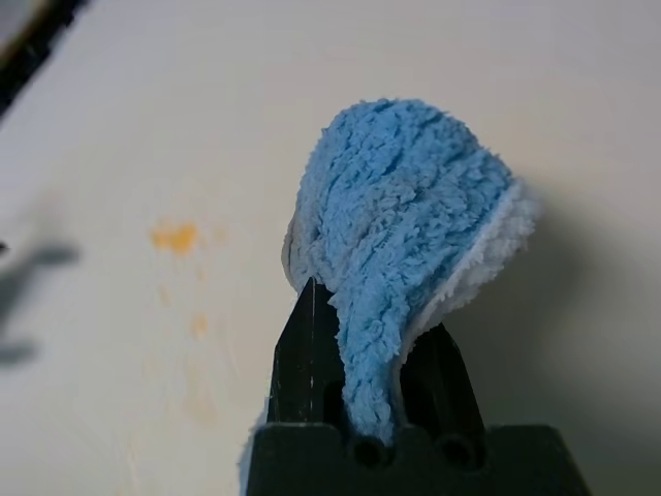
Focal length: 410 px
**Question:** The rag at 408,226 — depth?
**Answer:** 8.0cm

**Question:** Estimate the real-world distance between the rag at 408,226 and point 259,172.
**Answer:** 21.8cm

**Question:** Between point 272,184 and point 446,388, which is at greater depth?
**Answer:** point 272,184

